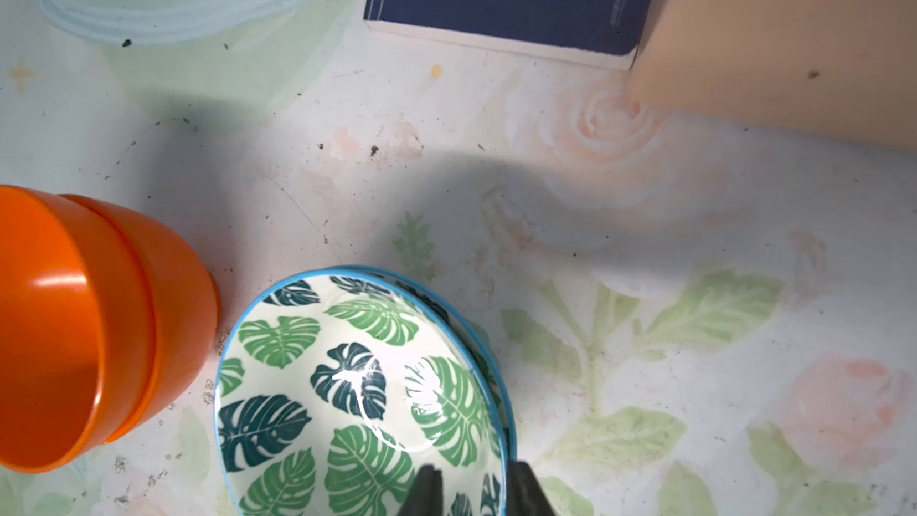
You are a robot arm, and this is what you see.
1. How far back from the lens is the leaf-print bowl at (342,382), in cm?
I'd say 18.9 cm.
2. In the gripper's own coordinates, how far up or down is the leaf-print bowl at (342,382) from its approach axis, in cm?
The gripper should go 4.6 cm down.
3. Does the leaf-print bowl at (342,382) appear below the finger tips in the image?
No.
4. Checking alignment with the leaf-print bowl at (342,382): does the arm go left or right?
Left, that's it.
